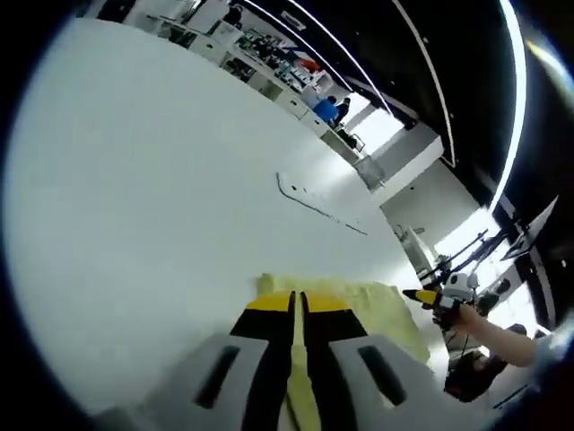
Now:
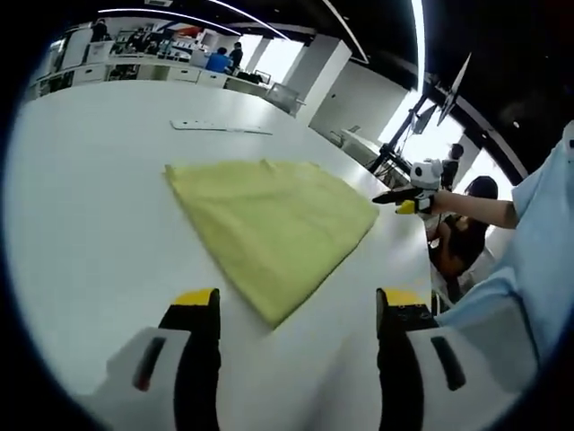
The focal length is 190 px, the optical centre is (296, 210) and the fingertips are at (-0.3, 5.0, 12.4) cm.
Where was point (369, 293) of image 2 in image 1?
out of view
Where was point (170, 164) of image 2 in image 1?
[270, 273]
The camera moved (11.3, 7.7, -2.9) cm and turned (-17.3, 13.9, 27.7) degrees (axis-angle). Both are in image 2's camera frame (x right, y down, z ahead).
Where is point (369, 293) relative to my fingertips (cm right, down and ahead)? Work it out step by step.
Match in image 1: out of view, so can't triangulate
Estimated depth ≈ 21.3 cm
Right of the camera ≈ 9.3 cm
Down from the camera ≈ 10.5 cm
From the fingertips = (right, down, depth) - fingertips = (9.3, 10.5, 21.3) - (-0.3, 5.0, 12.4) = (9.6, 5.5, 8.9) cm
Between the fingers? no
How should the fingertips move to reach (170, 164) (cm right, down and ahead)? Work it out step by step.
Match in image 1: (270, 273)
Lens distortion: too large to triangulate
Estimated depth ≈ 21.1 cm
Right of the camera ≈ -17.1 cm
Down from the camera ≈ -6.3 cm
From the fingertips = (right, down, depth) - fingertips = (-17.1, -6.3, 21.1) - (-0.3, 5.0, 12.4) = (-16.8, -11.3, 8.7) cm
Between the fingers? no
